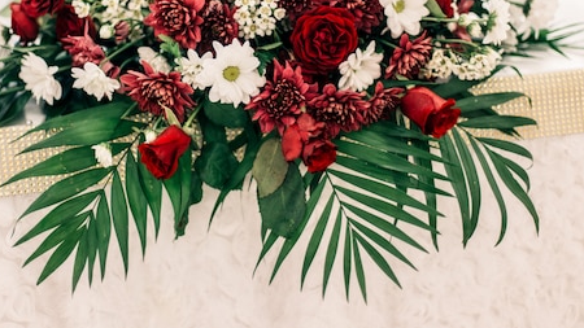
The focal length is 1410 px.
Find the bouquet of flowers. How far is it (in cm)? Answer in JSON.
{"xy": [257, 77], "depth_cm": 129.7}
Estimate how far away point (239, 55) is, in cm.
128.9
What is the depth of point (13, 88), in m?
1.423
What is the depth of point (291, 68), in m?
1.315
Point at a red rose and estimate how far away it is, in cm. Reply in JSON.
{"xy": [323, 38], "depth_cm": 129.1}
